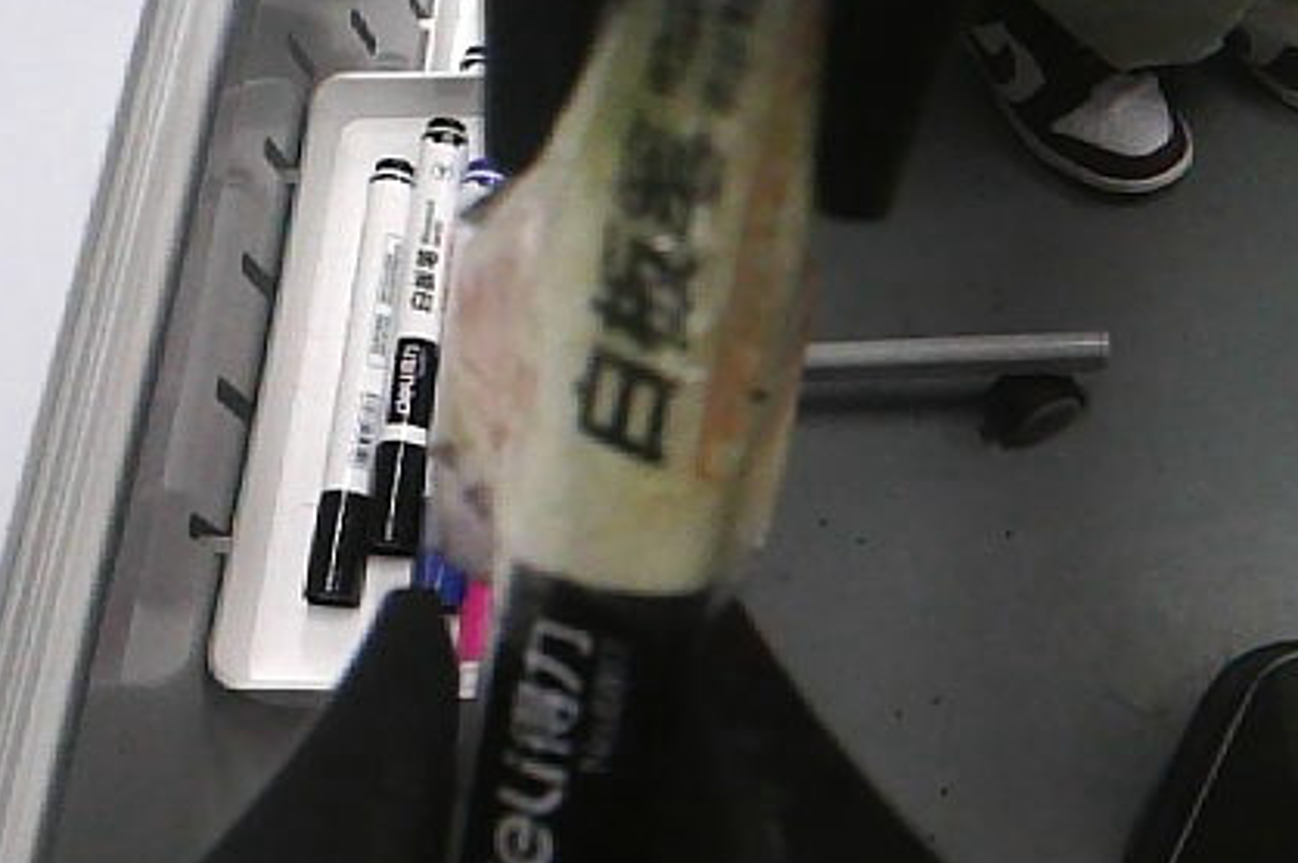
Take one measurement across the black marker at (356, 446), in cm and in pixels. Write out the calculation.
Real size ≈ 14.1 cm
Edge pixels: (331, 603), (402, 158)
Apparent size = √((402 − 331)² + (603 − 158)²) = 451 px
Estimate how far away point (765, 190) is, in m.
0.091
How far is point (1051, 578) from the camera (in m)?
1.057
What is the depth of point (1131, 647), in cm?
102.3
